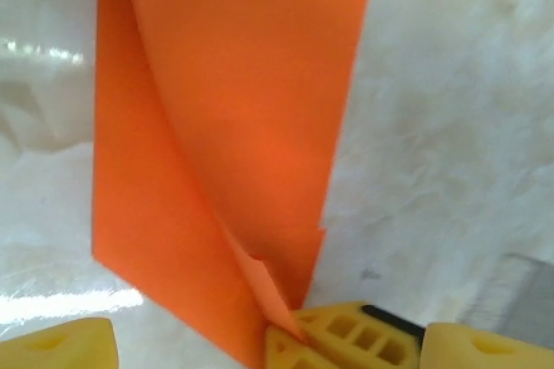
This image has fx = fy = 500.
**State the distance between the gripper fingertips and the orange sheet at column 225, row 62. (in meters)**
0.104 meters, roughly.

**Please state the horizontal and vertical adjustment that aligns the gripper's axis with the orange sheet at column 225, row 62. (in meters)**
Shift 0.015 meters left and 0.029 meters up.

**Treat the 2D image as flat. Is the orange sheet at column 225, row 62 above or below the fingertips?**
In the 2D image, the orange sheet at column 225, row 62 is above the fingertips.

